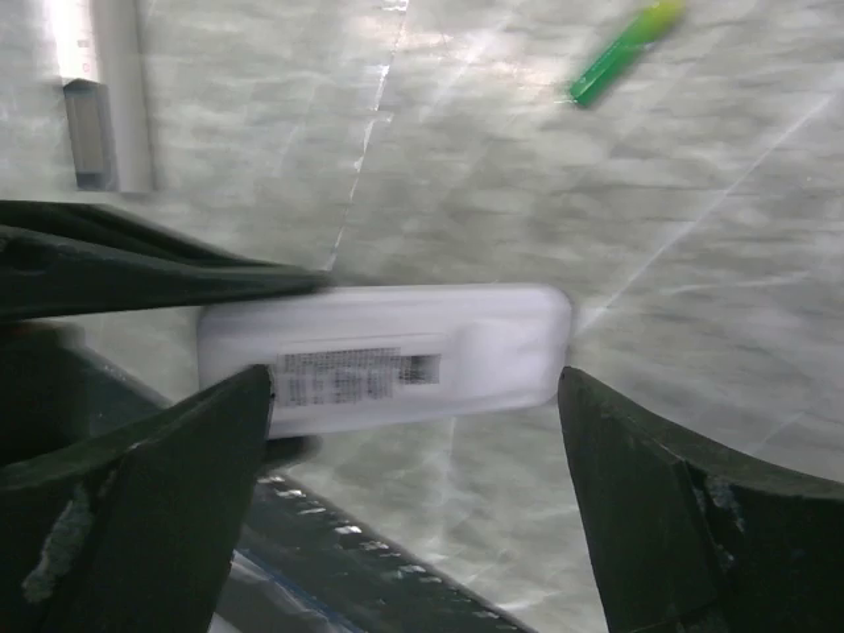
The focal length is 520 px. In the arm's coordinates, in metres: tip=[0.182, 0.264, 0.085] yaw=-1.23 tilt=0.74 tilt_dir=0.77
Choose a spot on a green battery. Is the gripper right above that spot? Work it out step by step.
Green battery: pixel (654, 29)
Spot straight below the gripper: (431, 363)
Error right in the picture ≈ 0.058 m
Error up in the picture ≈ 0.106 m
Picture right, in the arm's axes = (cos(yaw), sin(yaw)) = (cos(-1.23), sin(-1.23)) = (0.334, -0.942)
Picture up, in the arm's axes = (-sin(yaw), cos(yaw)) = (0.942, 0.334)
Move = error right · picture right + error up · picture up = 0.058 · (0.334, -0.942) + 0.106 · (0.942, 0.334) = (0.119, -0.019) m
New position = tip + move = (0.182, 0.264) + (0.119, -0.019) = (0.301, 0.245) m
Distance to move = √(0.119² + (-0.019)²) = 0.121 m
Lined up (within 0.02 m)? 0.121 ≥ 0.02, so no
